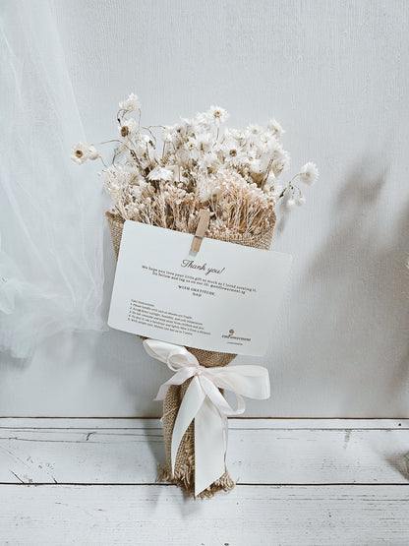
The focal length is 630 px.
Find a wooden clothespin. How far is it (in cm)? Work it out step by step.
Position in the image: (201, 229)
Edge pixels: (194, 251), (205, 211)
Apparent span = √((205 − 194)² + (251 − 211)²) = 41 px
Physical span ≈ 3.2 cm
Distance = focal length × physical span / apparent span = 630 × 3.2 / 41 = 49.2 cm
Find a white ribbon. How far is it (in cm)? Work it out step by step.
Position in the image: (206, 404)
Edge pixels: (185, 347), (216, 477)
Apparent span = √((216 − 185)² + (477 − 347)²) = 134 px
Physical span ≈ 11.2 cm
Distance = focal length × physical span / apparent span = 630 × 11.2 / 134 = 52.7 cm
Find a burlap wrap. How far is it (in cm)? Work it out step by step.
Position in the image: (179, 391)
Edge pixels: (189, 493), (220, 237)
Apparent span = √((220 − 189)² + (493 − 237)²) = 258 px
Physical span ≈ 22.1 cm
Distance = focal length × physical span / apparent span = 630 × 22.1 / 258 = 54.0 cm
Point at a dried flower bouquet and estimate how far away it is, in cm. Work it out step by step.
Position in the image: (180, 201)
Edge pixels: (192, 493), (198, 115)
Apparent span = √((198 − 192)² + (493 − 115)²) = 378 px
Physical span ≈ 29.5 cm
Distance = focal length × physical span / apparent span = 630 × 29.5 / 378 = 49.2 cm
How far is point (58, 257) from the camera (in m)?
0.53
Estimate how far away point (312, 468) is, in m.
0.58
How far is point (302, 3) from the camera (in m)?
0.53
